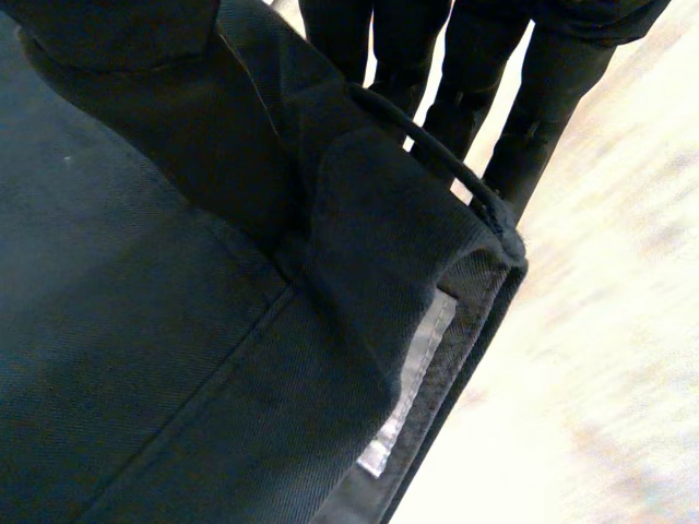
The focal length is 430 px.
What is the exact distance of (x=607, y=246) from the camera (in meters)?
0.538

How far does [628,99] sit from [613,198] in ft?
0.413

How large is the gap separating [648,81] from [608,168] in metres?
0.114

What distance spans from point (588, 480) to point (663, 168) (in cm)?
39.4

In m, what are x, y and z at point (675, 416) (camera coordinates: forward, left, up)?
(0.492, -0.380, -0.182)

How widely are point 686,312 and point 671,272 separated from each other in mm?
49

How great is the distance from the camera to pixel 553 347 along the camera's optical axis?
560mm

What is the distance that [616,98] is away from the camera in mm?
545

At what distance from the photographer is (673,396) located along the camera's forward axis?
493mm

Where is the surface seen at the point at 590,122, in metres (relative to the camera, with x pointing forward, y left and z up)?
(0.558, -0.320, 0.178)

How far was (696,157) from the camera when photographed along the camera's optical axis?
1.640 ft

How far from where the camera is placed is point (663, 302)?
505mm

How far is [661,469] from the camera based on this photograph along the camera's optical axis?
0.494 m

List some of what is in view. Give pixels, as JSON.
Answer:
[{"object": "garment", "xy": [164, 329]}, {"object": "pale label", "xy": [410, 382]}]

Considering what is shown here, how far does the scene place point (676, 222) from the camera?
1.656 feet
